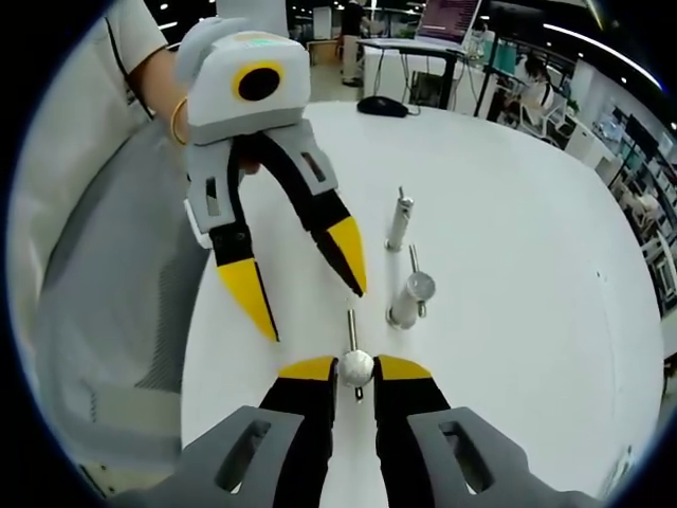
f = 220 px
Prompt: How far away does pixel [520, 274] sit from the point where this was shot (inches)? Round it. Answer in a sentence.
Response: The camera is separated from pixel [520, 274] by 8 inches.

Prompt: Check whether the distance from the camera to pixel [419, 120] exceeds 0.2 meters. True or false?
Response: True.

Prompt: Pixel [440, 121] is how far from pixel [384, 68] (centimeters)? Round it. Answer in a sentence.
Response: The Euclidean distance from pixel [384, 68] to pixel [440, 121] measures 165 centimeters.

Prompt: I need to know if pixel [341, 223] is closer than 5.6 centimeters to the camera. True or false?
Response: False.

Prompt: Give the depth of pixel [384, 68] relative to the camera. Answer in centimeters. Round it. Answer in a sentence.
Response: In this image, the depth of pixel [384, 68] is roughly 139 centimeters.

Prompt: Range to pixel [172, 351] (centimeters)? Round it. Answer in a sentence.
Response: Seen from the camera, pixel [172, 351] lies at a depth of 19 centimeters.

